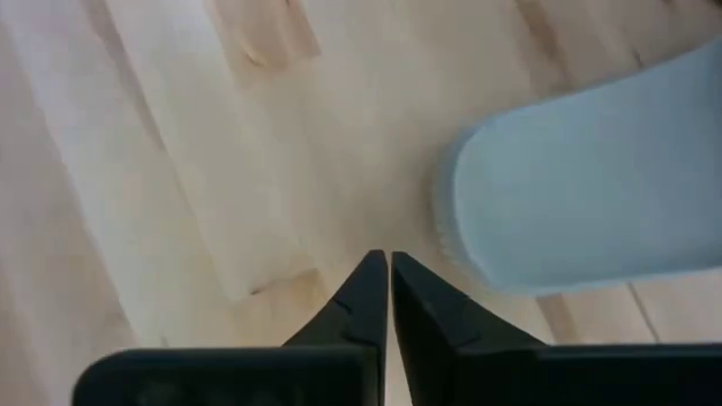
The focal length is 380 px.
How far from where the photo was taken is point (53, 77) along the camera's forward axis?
0.179m

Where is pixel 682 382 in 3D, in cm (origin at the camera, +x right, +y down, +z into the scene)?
(3.1, 1.7, 3.5)

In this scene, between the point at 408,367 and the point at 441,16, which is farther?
the point at 441,16

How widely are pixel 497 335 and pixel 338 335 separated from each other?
0.026 metres

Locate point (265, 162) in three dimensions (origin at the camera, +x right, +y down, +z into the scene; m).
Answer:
(-0.045, -0.019, 0.178)

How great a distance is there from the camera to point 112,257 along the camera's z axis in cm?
17.3

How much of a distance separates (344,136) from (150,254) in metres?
0.105

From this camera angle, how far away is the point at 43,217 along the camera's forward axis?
17.3cm

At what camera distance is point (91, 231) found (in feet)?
0.569

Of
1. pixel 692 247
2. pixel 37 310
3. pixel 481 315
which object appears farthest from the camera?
pixel 37 310

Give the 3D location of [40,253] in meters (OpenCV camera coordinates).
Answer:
(-0.147, 0.023, 0.171)

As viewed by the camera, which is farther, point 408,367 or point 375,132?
point 375,132

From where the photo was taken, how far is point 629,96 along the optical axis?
0.492 ft

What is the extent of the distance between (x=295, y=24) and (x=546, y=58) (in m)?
0.125

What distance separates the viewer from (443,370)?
0.213 ft

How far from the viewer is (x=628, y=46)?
18.7cm

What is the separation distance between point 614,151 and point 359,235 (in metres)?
0.111

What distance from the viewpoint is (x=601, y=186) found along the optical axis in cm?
14.4

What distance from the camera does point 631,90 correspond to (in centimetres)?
15.0

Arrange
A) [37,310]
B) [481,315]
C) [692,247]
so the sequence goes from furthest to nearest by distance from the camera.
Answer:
[37,310], [692,247], [481,315]

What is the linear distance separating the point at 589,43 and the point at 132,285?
251 millimetres

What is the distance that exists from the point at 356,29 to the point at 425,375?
16.3cm
